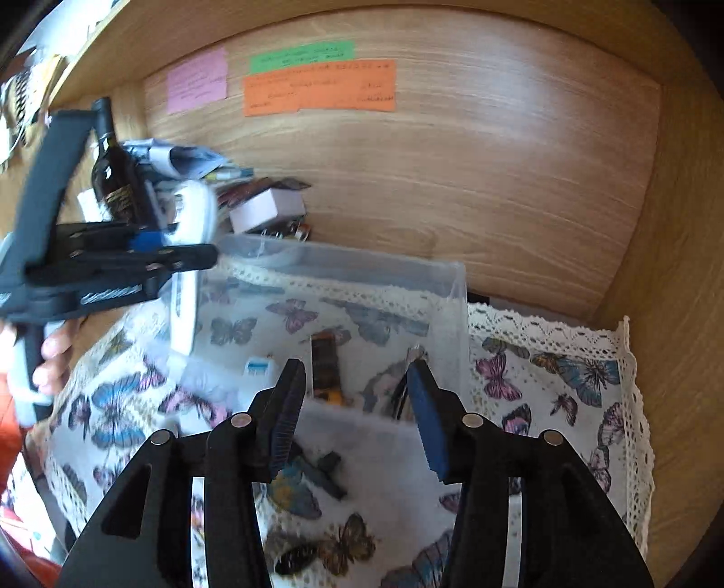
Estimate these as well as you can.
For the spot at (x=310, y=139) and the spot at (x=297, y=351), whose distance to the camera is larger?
My answer is the spot at (x=310, y=139).
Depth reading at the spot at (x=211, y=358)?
24.0 cm, roughly.
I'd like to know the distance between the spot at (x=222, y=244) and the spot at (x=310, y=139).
Roughly 16.5 cm.
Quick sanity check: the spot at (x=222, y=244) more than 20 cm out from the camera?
Yes
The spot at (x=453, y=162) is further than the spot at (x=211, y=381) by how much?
Roughly 4.3 cm.
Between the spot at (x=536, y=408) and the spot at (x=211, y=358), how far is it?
Approximately 30.4 cm.
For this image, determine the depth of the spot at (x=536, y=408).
Roughly 19.3 cm.
